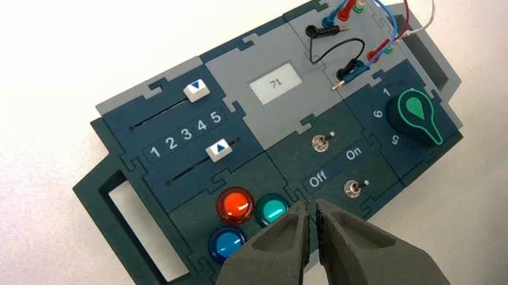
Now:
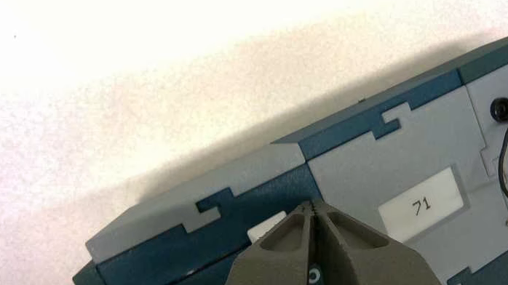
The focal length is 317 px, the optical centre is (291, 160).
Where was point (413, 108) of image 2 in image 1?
[259, 35]
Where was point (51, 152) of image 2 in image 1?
[69, 107]
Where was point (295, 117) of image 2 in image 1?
hidden
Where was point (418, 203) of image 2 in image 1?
[273, 81]
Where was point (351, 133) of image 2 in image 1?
[226, 49]
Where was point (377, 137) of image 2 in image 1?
[241, 50]
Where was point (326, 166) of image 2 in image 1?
[215, 65]
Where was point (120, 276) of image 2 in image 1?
[113, 120]
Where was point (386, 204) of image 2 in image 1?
[254, 83]
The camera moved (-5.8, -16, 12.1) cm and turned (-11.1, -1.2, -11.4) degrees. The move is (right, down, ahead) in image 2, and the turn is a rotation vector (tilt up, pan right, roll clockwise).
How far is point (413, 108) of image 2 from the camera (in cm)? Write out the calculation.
In image 1: (259, 35)
Lens distortion: small
With the camera's turn undone = (259, 35) rotated by (11.1, 1.2, 11.4) degrees = (297, -46)
Shift in y = -46 - 108 = -154 px
Pixels from centre = -46 - 160 = -206 px
Depth = (focal length * move down - pixels from centre * move ahead) / shift = (317 * (-16) - (-206) * 12.1) / (-154) = (-5072 - (-2492.6)) / (-154) = -2579.4 / (-154) = 16.7 cm
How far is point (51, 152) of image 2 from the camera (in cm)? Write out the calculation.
In image 1: (69, 107)
Lens distortion: small
With the camera's turn undone = (69, 107) rotated by (11.1, 1.2, 11.4) degrees = (86, -3)
Shift in y = -3 - 152 = -155 px
Pixels from centre = -3 - 160 = -163 px
Depth = (focal length * move down - pixels from centre * move ahead) / shift = (317 * (-16) - (-163) * 12.1) / (-155) = (-5072 - (-1972.3)) / (-155) = -3099.7 / (-155) = 20.0 cm
